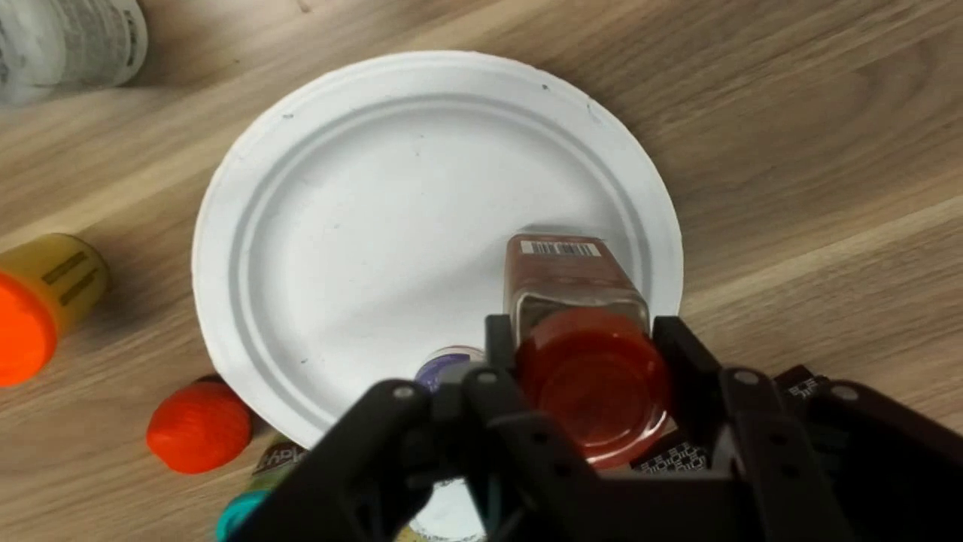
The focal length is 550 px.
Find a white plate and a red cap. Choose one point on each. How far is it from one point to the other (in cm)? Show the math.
White plate: pixel (439, 149), depth ≈ 23.4 cm
Red cap: pixel (593, 377), depth ≈ 14.3 cm
Difference across the image ≈ 9.2 cm
Depth difference = 23.4 - 14.3 = 9.1 cm
Distance = √(difference across the image² + depth difference²) = √(9.2² + 9.1²) = 12.9 cm
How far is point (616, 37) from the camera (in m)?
0.221
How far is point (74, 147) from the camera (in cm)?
23.4
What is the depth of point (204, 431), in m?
0.253
